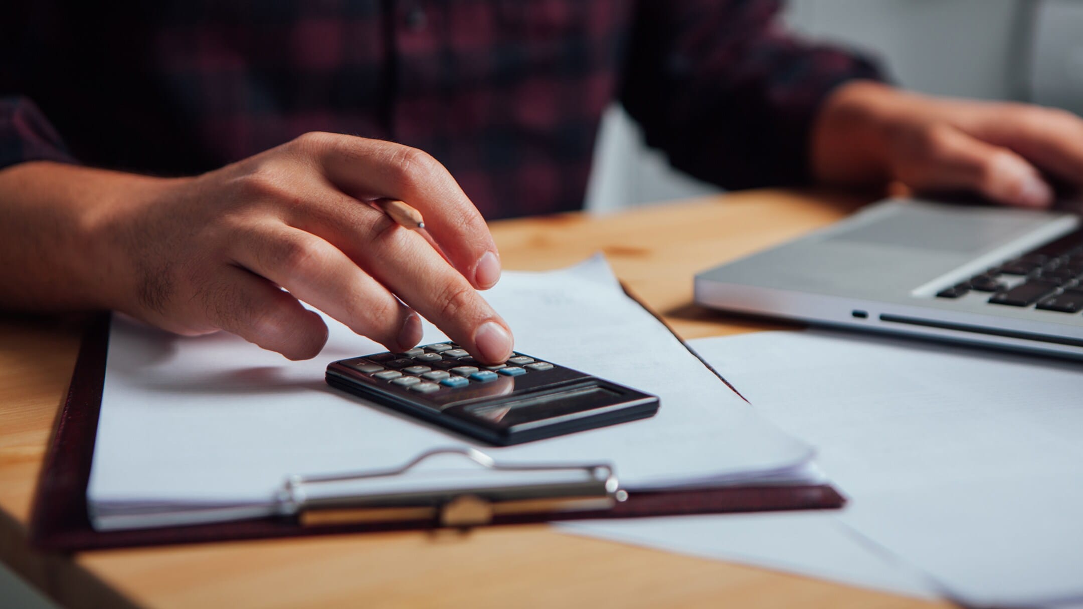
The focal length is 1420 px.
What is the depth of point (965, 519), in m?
0.375
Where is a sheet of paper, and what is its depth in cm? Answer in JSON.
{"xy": [326, 430], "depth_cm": 40.9}
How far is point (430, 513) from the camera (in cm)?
37.0
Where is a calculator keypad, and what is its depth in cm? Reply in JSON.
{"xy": [440, 369], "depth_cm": 44.7}
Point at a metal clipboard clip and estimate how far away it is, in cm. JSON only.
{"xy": [450, 497], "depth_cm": 36.8}
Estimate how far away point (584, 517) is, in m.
0.373
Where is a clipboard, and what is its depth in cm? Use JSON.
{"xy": [322, 517], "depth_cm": 36.7}
